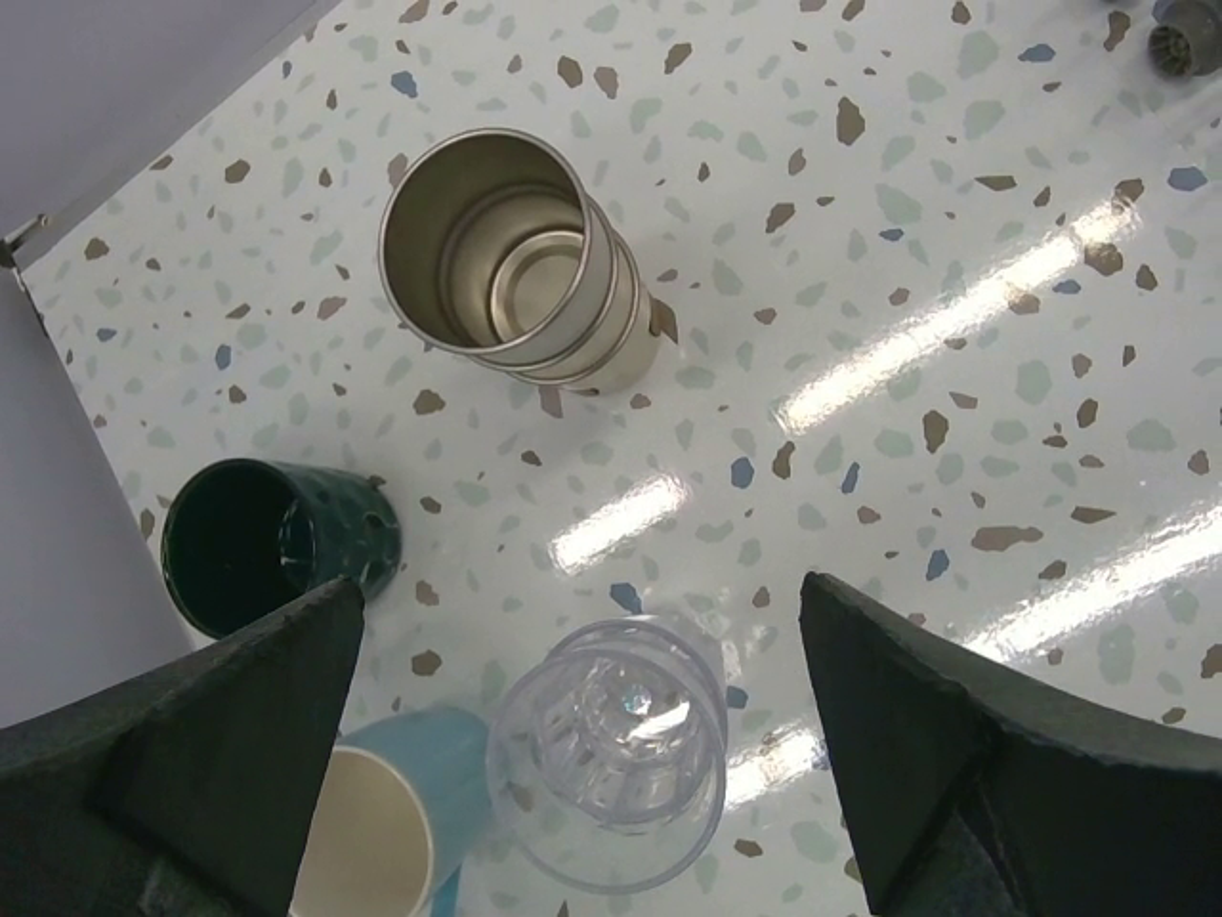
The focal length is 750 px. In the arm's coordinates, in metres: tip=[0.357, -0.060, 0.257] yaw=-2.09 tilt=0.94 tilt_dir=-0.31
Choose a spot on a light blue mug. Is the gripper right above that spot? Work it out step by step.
Light blue mug: at (392, 822)
Spot straight below the gripper: (726, 546)
Gap right in the image ≈ -0.138 m
Gap up in the image ≈ -0.120 m
Image right, in the arm's axes = (cos(yaw), sin(yaw)) = (cos(-2.09), sin(-2.09)) = (-0.496, -0.868)
Image up, in the arm's axes = (-sin(yaw), cos(yaw)) = (0.868, -0.496)
Move = gap right × image right + gap up × image up = -0.138 × (-0.496, -0.868) + (-0.120) × (0.868, -0.496) = (-0.036, 0.179) m
New position = tip + move = (0.357, -0.060) + (-0.036, 0.179) = (0.321, 0.119) m
Length of the move = √((-0.036)² + 0.179²) = 0.183 m
Lined up (within 0.02 m)? 0.183 ≥ 0.02, so no
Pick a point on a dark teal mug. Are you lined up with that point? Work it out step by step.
Dark teal mug: at (268, 545)
Spot straight below the gripper: (726, 546)
Gap right in the image ≈ -0.256 m
Gap up in the image ≈ -0.002 m
Image right, in the arm's axes = (cos(yaw), sin(yaw)) = (cos(-2.09), sin(-2.09)) = (-0.496, -0.868)
Image up, in the arm's axes = (-sin(yaw), cos(yaw)) = (0.868, -0.496)
Move = gap right × image right + gap up × image up = -0.256 × (-0.496, -0.868) + (-0.002) × (0.868, -0.496) = (0.125, 0.223) m
New position = tip + move = (0.357, -0.060) + (0.125, 0.223) = (0.482, 0.163) m
Length of the move = √(0.125² + 0.223²) = 0.256 m
Lined up (within 0.02 m)? 0.256 ≥ 0.02, so no
